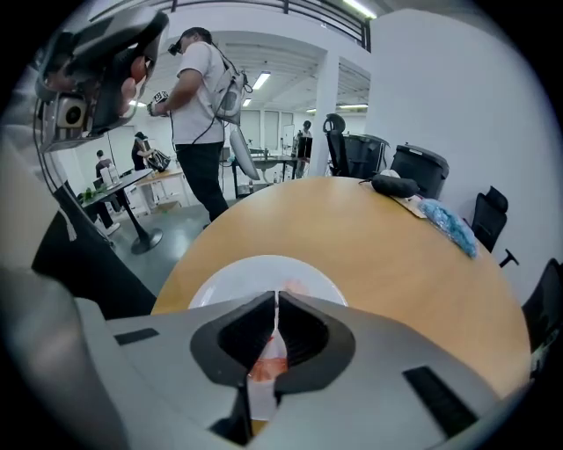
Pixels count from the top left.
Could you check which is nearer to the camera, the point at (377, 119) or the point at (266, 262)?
point at (266, 262)

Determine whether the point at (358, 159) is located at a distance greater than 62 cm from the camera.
yes

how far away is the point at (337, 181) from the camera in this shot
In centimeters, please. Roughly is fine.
46

